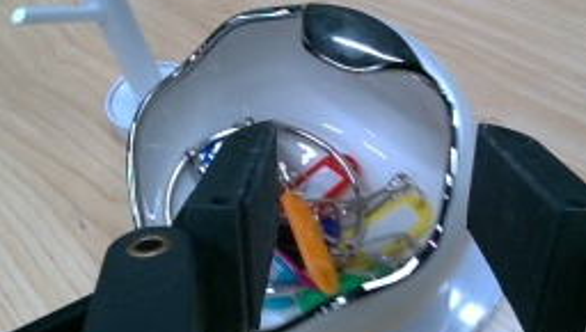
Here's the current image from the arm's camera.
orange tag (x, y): column 305, row 241
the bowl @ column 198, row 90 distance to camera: 223 mm
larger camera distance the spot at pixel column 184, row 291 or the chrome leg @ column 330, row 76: Not in this picture
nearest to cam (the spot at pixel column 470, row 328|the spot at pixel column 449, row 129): The spot at pixel column 449, row 129
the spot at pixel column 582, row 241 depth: 72 mm
